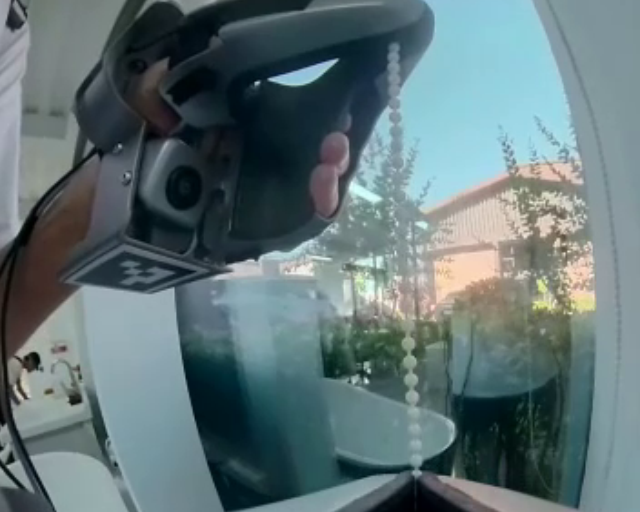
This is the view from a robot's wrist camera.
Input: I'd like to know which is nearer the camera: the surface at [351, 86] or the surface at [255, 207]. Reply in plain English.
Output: When the surface at [351, 86] and the surface at [255, 207] are compared by distance to the camera, the closer is the surface at [351, 86].
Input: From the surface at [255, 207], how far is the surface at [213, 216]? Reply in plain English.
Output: Measured point to point, the surface at [255, 207] and the surface at [213, 216] are 2.1 centimetres apart.
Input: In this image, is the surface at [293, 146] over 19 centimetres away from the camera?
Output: no
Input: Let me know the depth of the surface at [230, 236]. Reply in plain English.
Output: The distance between the lens and the surface at [230, 236] is 15.2 centimetres.
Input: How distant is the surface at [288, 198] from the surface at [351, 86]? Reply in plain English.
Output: In the real scene, the surface at [351, 86] and the surface at [288, 198] are separated by 5.9 centimetres, point to point.
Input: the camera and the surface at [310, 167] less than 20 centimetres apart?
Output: yes
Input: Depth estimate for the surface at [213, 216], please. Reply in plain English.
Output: The surface at [213, 216] has a depth from the camera of 14.7 centimetres.
